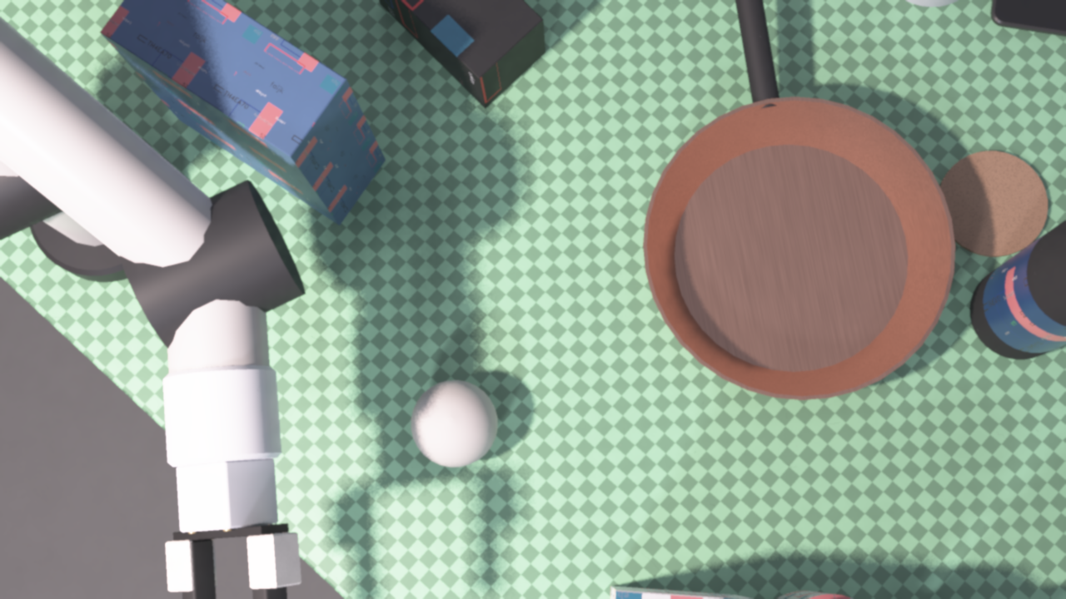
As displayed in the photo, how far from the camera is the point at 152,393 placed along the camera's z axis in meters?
1.16

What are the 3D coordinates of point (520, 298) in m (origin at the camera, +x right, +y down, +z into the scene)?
(-0.010, -0.001, 1.168)

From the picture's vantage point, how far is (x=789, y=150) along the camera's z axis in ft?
3.87

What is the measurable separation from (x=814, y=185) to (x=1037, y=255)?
0.23m

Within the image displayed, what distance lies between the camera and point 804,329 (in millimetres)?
1152

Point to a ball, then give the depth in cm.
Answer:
[454, 423], 108.5 cm

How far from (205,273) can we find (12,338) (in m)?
1.31

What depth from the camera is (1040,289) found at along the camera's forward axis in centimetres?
98.5

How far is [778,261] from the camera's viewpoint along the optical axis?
3.814 ft

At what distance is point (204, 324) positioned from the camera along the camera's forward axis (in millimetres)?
936

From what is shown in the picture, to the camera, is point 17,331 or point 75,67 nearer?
point 75,67

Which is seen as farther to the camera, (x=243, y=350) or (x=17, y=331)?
(x=17, y=331)

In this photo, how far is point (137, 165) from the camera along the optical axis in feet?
2.98

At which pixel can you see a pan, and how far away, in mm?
(797, 240), 1165 mm

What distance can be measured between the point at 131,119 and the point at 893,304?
640 mm

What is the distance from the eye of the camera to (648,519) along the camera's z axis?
1.13 metres

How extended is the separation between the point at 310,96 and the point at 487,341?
27.1 centimetres

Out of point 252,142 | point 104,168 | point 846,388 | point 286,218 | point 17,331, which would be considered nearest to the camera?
point 104,168

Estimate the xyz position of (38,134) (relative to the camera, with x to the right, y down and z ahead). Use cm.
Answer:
(-29.7, -9.9, 87.2)
